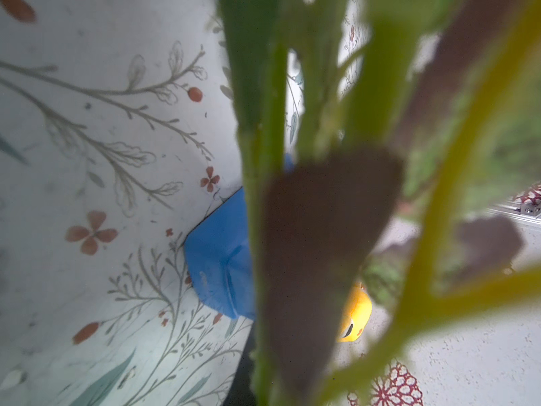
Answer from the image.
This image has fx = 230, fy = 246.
Do you think the spot at pixel (166, 17) or the spot at pixel (459, 373) is closer to the camera? Tell me briefly. -> The nearer one is the spot at pixel (166, 17).
Do you think the spot at pixel (160, 272) or the spot at pixel (204, 330) is closer to the camera? Tell me briefly. -> The nearer one is the spot at pixel (160, 272).
Do you think the spot at pixel (207, 385) or the spot at pixel (300, 383) is closer to the camera? Tell me briefly. -> The nearer one is the spot at pixel (300, 383).
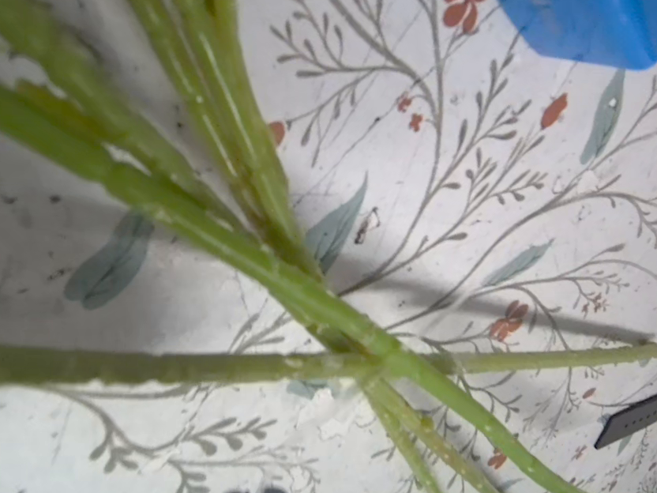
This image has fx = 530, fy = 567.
Do you think the spot at pixel (222, 121) or the spot at pixel (437, 211) is closer to the camera? Tell me briefly. -> The nearer one is the spot at pixel (222, 121).
